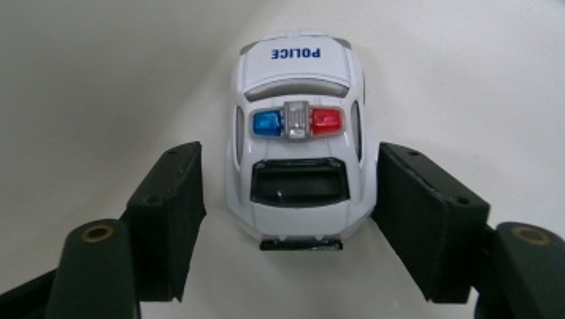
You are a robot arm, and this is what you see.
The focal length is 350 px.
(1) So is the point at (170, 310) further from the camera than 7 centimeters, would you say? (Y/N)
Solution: Y
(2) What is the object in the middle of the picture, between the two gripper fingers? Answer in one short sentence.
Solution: It is a toy police car.
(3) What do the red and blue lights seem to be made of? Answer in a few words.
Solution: Coloured, see-through plastic
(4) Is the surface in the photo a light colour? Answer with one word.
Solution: Yes
